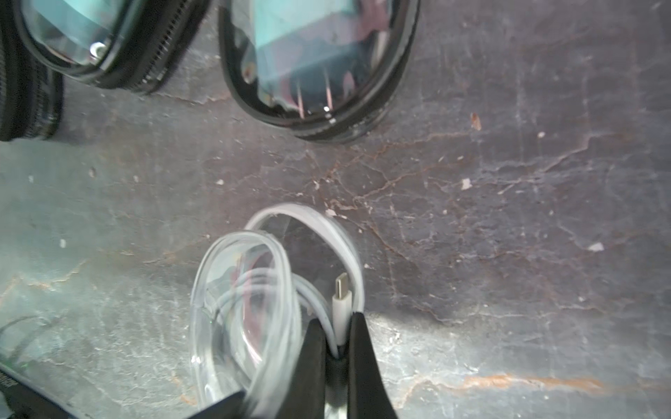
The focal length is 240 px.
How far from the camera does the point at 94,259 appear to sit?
188mm

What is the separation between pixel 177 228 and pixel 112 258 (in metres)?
0.07

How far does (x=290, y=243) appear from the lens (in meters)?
0.13

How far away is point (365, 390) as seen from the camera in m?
0.06

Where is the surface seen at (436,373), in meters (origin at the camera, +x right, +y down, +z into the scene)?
(0.054, 0.080, 0.118)

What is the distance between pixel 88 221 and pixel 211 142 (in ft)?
0.44

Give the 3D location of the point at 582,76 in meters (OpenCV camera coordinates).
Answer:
(0.097, -0.045, 0.089)

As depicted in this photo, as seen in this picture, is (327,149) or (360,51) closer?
(360,51)

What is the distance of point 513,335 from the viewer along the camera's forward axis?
106 mm

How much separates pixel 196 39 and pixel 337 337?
166 millimetres

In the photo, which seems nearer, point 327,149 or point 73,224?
point 327,149

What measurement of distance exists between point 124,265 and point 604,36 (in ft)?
0.96

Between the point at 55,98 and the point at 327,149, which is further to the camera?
the point at 55,98

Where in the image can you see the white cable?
(341, 305)

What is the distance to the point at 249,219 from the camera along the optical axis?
14.1 cm

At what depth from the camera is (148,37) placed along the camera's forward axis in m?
0.12

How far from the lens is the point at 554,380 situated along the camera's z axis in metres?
0.10

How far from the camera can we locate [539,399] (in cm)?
10.6
